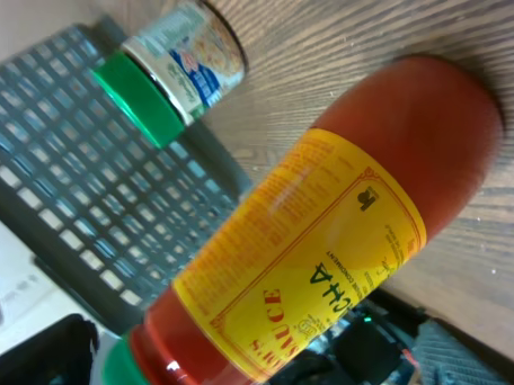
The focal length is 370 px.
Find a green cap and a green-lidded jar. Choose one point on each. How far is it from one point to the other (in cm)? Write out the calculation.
Green cap: at (127, 83), depth: about 21.9 cm
Green-lidded jar: at (175, 68), depth: about 22.6 cm
Gap in the image plane: about 2.9 cm
Depth gap = 22.6 - 21.9 = 0.7 cm
Total distance = sqrt(gap in the image plane^2 + depth gap^2) = sqrt(2.9^2 + 0.7^2) = 3.0 cm
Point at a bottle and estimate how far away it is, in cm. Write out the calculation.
Position in the image: (378, 176)
Opposite edges: (251, 194), (358, 301)
Size in pixels = sqrt((358 - 251)^2 + (301 - 194)^2) = 151 px
Real size: about 4.7 cm
Distance from the camera = focal length * real size / size in pixels = 370 * 4.7 / 151 = 11.5 cm
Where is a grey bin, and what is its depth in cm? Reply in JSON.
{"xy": [113, 204], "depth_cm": 48.7}
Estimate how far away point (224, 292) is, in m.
0.105
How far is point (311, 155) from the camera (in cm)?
11.4
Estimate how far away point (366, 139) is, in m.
0.110
